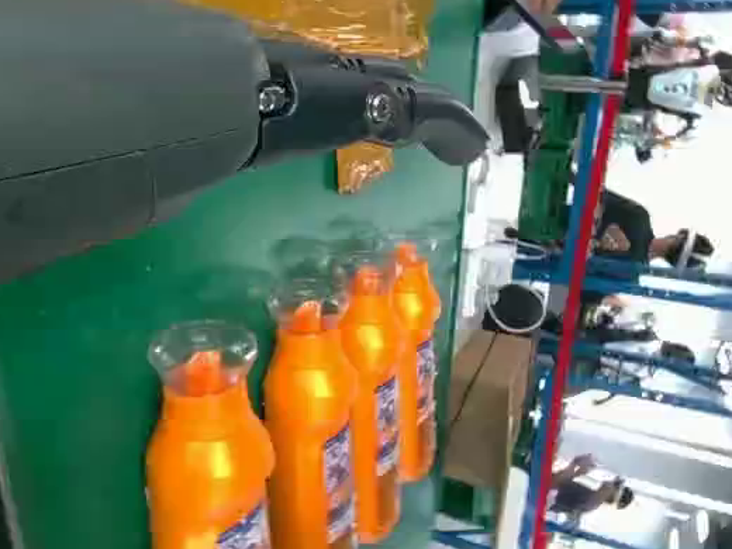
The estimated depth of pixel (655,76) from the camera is 3.70 m.
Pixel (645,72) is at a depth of 3.71 m.
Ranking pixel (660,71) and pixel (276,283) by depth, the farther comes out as pixel (660,71).
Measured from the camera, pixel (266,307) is 0.46 m away.
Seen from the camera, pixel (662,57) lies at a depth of 3.68 m.
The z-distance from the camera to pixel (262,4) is 0.39 m.
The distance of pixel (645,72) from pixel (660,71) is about 0.08 m.
